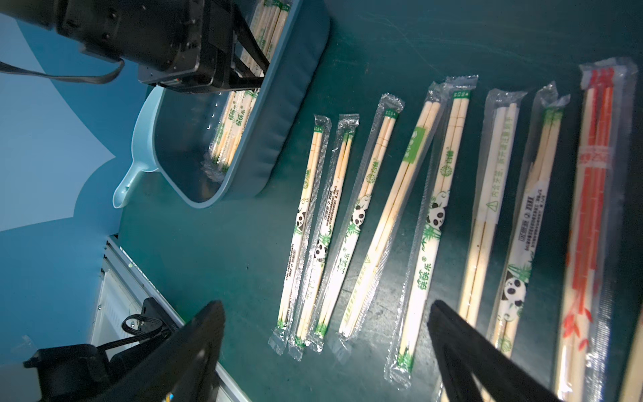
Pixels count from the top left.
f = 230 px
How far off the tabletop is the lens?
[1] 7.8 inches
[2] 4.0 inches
[1]
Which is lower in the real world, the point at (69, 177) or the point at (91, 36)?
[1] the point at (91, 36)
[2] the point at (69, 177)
[2]
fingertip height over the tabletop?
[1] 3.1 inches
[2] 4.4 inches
[2]
